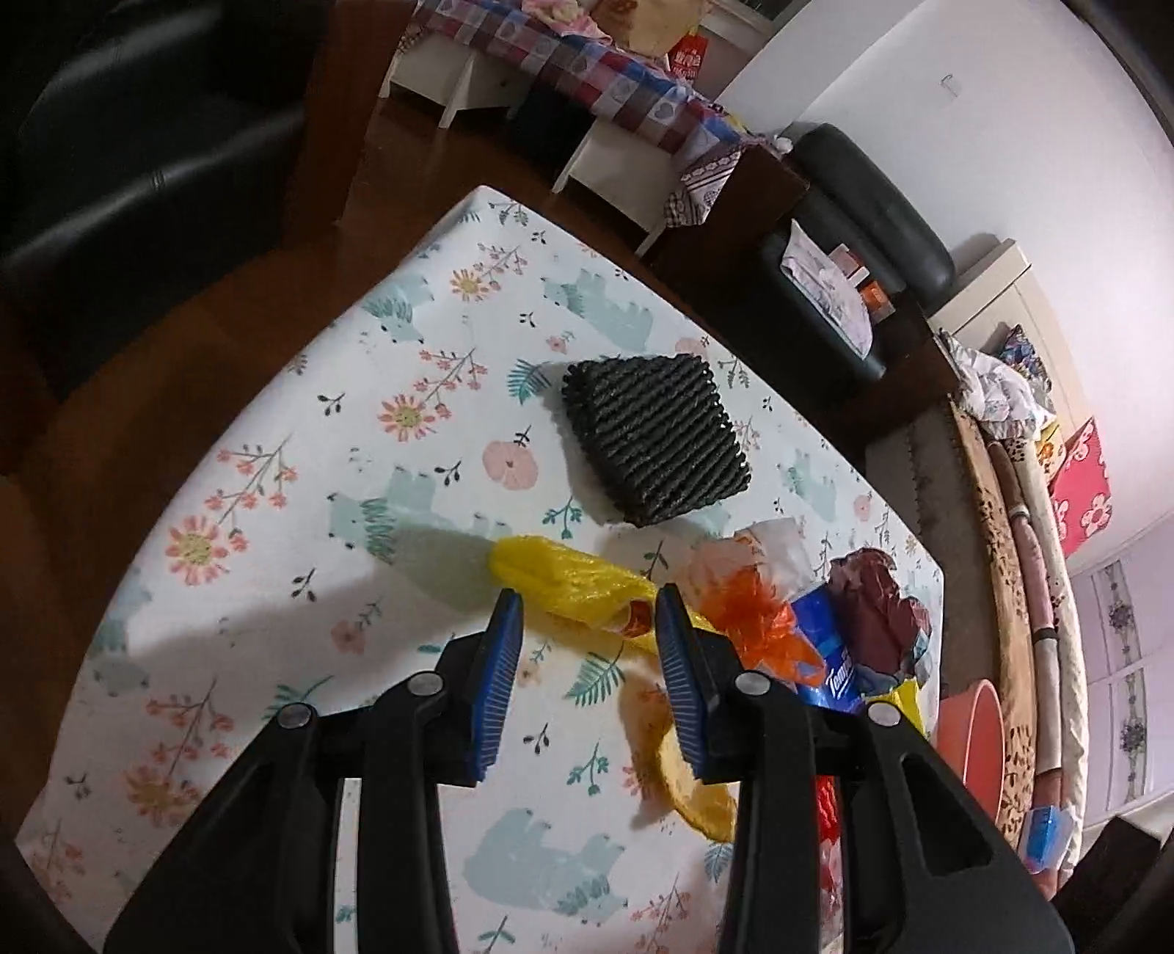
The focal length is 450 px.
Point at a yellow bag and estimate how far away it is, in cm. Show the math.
Position in the image: (572, 584)
Endpoints: (567, 617), (591, 555)
Apparent size = √((591 - 567)² + (617 - 555)²) = 66 px
Actual size ≈ 2.2 cm
Distance from the camera = focal length × actual size / apparent size = 450 × 2.2 / 66 = 15.0 cm
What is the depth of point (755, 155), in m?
0.876
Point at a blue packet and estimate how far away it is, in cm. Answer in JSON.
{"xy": [837, 693], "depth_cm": 17.6}
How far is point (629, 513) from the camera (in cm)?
18.6
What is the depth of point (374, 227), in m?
0.825
